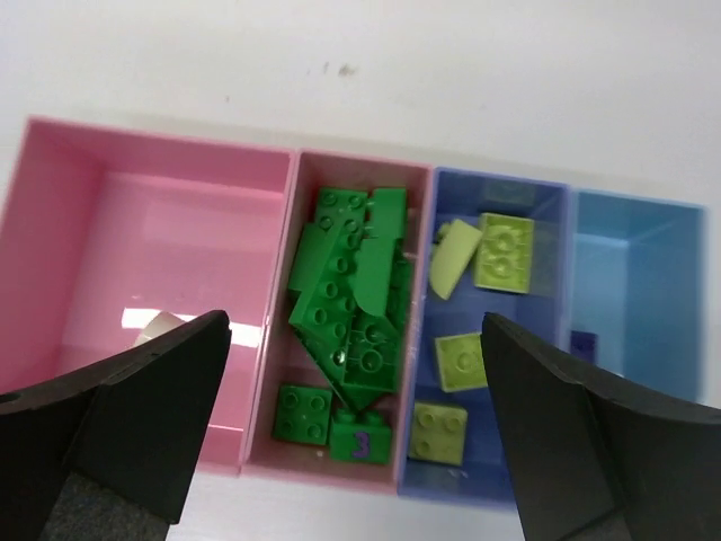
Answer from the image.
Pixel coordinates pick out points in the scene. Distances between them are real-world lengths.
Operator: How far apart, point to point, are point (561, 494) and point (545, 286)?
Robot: 18 centimetres
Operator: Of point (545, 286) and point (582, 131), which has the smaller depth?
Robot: point (545, 286)
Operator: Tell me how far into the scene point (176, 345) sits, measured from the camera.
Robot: 11 centimetres
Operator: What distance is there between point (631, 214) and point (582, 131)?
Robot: 10 centimetres
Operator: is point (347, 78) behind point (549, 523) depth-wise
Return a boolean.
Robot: true
